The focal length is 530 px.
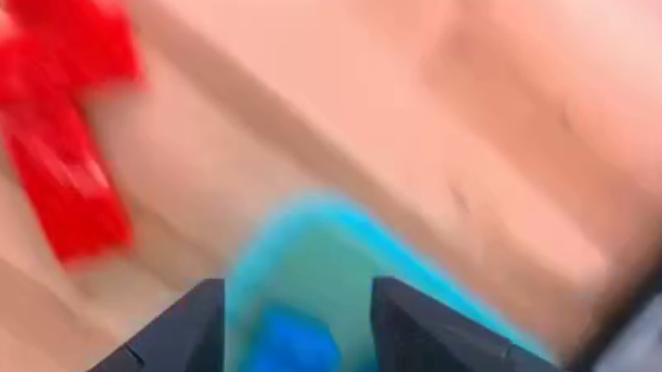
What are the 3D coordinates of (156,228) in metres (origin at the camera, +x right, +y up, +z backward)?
(-0.077, -0.019, -0.230)

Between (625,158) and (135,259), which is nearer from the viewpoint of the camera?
(135,259)

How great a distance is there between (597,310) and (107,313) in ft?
0.764

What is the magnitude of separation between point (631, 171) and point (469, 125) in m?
0.083

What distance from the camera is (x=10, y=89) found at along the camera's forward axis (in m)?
0.197

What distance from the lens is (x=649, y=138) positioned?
0.893 feet

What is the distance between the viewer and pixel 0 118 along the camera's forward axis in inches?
7.82

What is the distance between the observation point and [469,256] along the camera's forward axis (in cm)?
26.0

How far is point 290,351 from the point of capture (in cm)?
23.0

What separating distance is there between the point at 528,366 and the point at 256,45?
19.0cm

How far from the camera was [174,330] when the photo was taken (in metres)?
0.077

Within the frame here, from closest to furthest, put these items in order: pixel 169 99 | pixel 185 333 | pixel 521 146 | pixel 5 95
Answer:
pixel 185 333
pixel 5 95
pixel 169 99
pixel 521 146

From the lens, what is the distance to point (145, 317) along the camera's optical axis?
23.2cm

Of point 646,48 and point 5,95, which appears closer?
point 5,95

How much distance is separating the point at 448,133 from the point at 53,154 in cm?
17.0

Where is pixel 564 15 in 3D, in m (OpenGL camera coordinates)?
(0.103, 0.076, -0.259)

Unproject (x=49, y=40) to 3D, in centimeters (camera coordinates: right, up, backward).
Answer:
(-10.9, 5.7, -19.9)

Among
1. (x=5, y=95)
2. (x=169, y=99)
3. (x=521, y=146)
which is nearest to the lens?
(x=5, y=95)

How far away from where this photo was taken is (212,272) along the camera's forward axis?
0.776ft

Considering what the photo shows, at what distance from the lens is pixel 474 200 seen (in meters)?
0.258

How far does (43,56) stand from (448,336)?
189mm

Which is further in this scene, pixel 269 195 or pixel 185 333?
pixel 269 195

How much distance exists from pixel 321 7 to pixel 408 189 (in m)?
0.089
